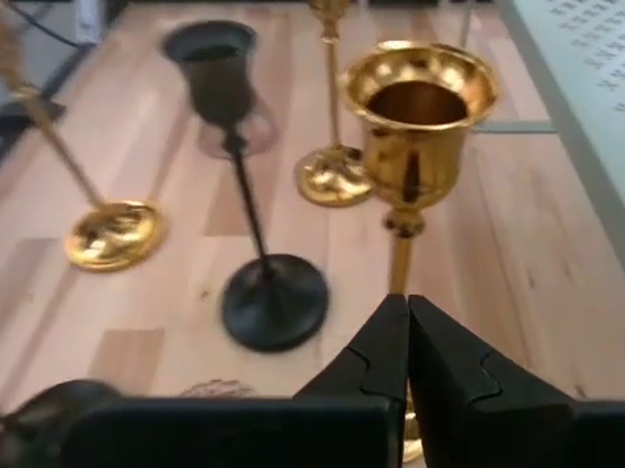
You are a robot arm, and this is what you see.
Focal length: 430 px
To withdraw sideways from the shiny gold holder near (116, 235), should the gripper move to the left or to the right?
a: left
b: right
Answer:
b
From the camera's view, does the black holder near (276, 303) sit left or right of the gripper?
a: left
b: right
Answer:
a
